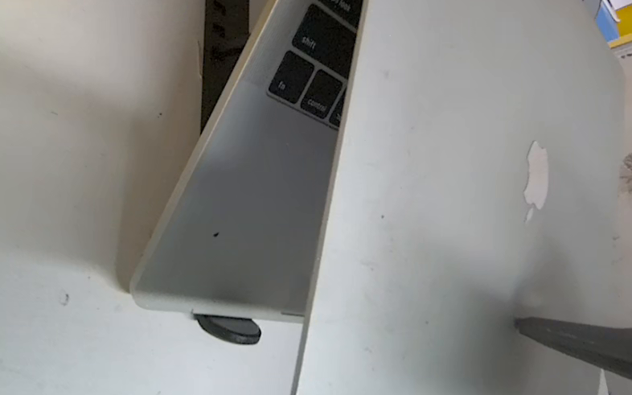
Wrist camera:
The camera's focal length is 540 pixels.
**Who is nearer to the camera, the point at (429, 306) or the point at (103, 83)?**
That's the point at (429, 306).

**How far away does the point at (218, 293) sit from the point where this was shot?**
23.0 centimetres.

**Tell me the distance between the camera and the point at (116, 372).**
Its depth is about 21.0 centimetres.

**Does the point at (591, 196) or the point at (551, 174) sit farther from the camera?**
It would be the point at (591, 196).

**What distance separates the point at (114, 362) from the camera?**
That's 21.0 centimetres.

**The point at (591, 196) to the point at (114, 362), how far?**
28.0 centimetres

